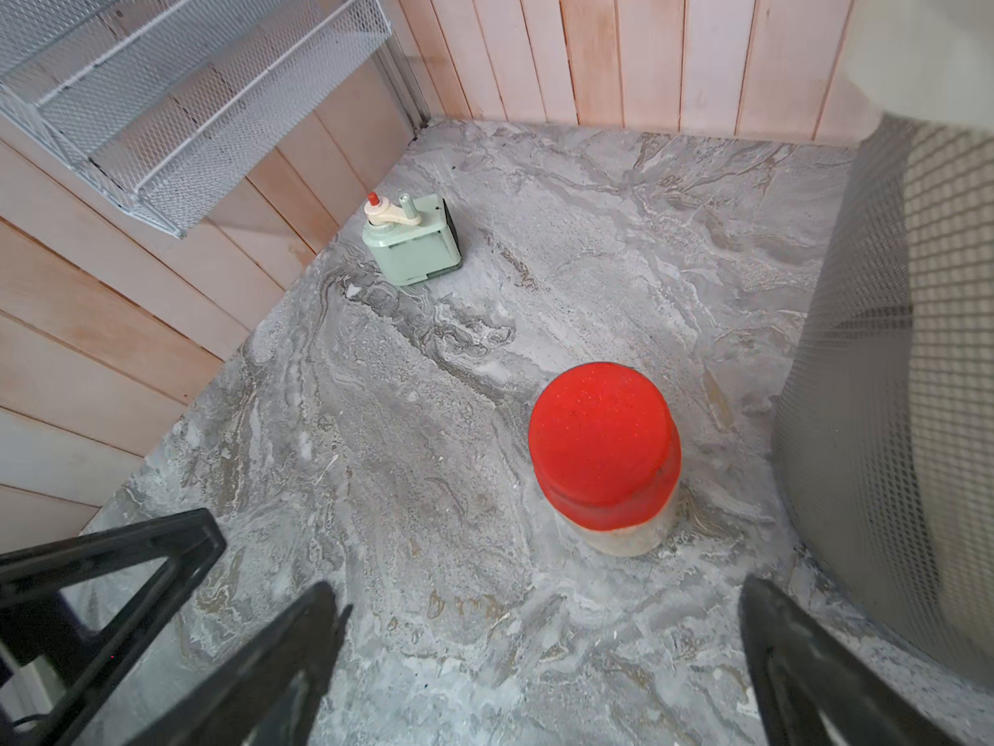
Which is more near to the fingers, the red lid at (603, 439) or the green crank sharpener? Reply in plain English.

That's the red lid.

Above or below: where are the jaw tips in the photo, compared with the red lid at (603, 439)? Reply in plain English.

The jaw tips appear below the red lid at (603, 439) in the photo.

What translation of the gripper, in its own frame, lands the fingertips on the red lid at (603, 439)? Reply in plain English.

It's 2.4 cm right, 2.0 cm down and 8.9 cm forward.

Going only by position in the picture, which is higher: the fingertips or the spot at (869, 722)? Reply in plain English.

In the picture, the fingertips appear higher than the spot at (869, 722).

